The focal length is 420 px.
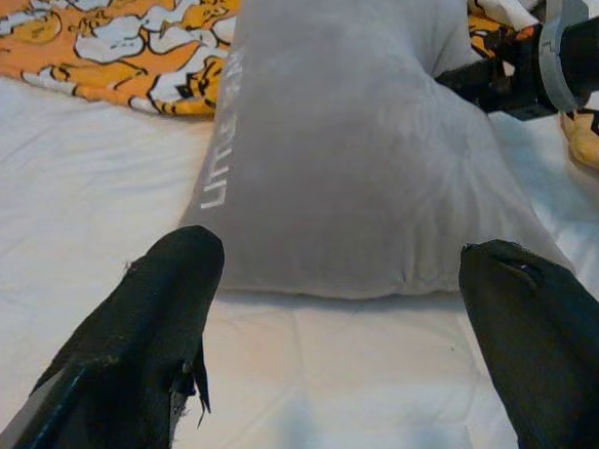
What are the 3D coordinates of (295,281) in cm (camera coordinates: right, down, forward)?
(-0.3, 3.8, 28.1)

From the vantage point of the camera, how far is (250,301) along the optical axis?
31.3 cm

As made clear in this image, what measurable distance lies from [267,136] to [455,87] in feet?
0.495

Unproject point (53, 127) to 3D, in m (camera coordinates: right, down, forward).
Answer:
(-0.311, -0.123, 0.531)

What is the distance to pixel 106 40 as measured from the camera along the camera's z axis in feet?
2.234

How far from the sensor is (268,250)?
10.44 inches

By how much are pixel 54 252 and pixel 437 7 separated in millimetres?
385

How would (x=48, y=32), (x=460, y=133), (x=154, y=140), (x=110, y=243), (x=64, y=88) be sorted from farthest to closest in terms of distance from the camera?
(x=48, y=32)
(x=64, y=88)
(x=154, y=140)
(x=110, y=243)
(x=460, y=133)

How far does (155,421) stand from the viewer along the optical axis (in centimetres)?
6.8

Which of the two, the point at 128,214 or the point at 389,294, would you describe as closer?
the point at 389,294

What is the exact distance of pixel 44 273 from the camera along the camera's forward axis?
364mm

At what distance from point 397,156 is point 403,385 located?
0.142 meters

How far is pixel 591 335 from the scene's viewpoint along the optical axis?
62mm

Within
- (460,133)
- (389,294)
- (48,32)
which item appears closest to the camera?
(460,133)

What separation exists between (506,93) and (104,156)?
40.9 cm

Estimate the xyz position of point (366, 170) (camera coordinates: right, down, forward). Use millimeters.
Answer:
(39, -31, 243)

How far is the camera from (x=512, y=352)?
0.253 ft

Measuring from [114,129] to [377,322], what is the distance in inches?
15.66

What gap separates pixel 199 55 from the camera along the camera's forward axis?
0.577m

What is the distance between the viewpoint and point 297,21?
32.0cm

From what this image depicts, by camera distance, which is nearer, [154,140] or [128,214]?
[128,214]

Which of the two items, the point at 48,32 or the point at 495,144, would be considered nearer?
the point at 495,144

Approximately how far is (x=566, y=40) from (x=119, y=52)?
60.1cm
